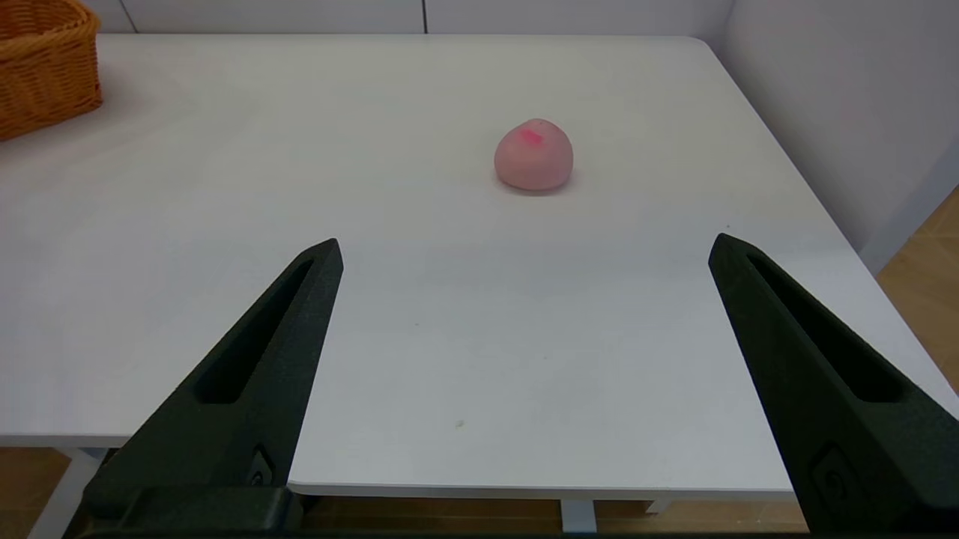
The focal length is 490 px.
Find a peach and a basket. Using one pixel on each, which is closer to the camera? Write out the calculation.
Peach: at (534, 154), depth ≈ 36.9 cm
Basket: at (45, 68), depth ≈ 43.6 cm
Comparison: 36.9 < 43.6
Closer: peach
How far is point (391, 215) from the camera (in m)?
0.37
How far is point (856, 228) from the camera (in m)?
0.37
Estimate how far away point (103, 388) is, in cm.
27.3
